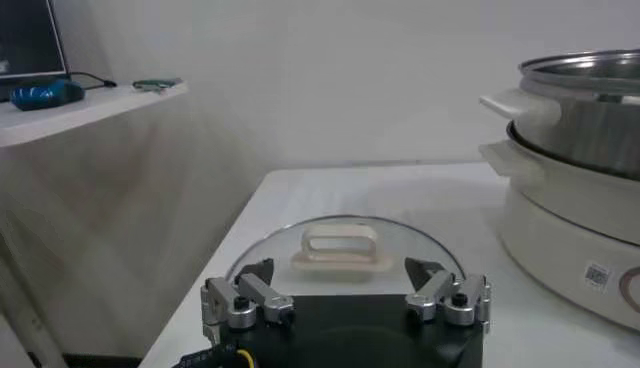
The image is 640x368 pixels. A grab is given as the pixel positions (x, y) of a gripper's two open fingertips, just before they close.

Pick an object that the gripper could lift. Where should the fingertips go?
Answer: [[367, 272], [379, 234]]

